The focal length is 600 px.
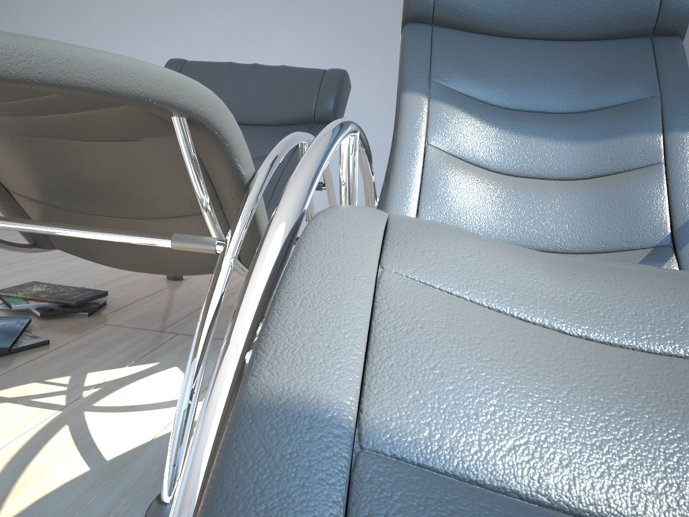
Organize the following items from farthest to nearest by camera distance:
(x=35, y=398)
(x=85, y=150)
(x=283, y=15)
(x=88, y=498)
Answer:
1. (x=283, y=15)
2. (x=35, y=398)
3. (x=85, y=150)
4. (x=88, y=498)

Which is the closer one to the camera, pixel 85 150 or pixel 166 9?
pixel 85 150

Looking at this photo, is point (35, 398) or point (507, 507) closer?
point (507, 507)

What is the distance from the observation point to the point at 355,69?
13.1ft

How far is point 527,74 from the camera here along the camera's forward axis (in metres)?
1.50

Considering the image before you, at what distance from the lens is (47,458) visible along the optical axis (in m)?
1.12

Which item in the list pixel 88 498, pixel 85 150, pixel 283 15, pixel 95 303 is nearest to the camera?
pixel 88 498

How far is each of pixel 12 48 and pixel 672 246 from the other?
1.18 metres

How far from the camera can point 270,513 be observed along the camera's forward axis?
0.91 ft

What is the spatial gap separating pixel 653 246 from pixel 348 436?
1.10 metres

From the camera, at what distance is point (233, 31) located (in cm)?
407

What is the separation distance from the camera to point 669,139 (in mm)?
1315

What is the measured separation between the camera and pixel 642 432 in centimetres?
36

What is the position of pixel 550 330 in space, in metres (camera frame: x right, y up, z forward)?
(0.16, -0.05, 0.45)

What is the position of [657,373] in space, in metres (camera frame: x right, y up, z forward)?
(0.22, -0.08, 0.41)

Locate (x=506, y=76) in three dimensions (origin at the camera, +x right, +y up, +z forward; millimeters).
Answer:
(406, 456, 1496)

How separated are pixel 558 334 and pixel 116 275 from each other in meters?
2.57

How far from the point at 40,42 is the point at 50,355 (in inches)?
49.0

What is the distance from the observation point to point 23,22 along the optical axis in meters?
4.28

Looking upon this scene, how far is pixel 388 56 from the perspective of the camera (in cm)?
394

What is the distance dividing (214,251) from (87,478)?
46cm

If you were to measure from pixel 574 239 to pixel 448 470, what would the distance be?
1044mm

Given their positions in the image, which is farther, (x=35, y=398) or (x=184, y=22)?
(x=184, y=22)
